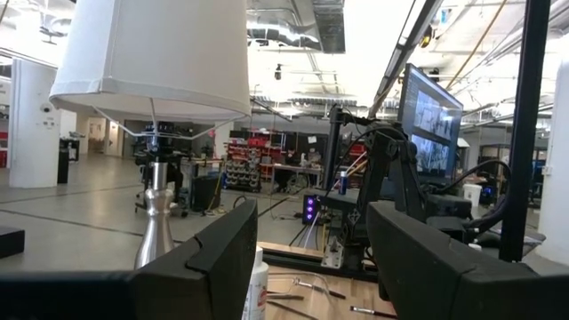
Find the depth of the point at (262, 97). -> Approximately 5.65 metres
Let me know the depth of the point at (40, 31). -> Approximately 2.57 metres
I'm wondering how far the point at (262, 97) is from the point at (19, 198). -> Approximately 4.14 metres
